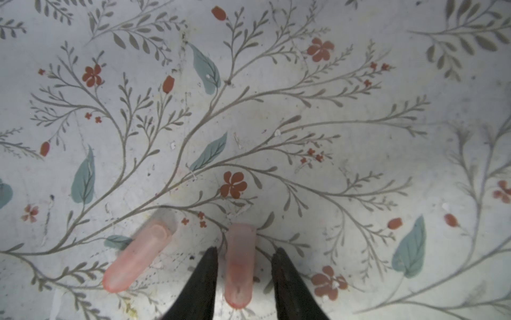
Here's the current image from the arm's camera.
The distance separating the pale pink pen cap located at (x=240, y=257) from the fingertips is 0.007 metres.
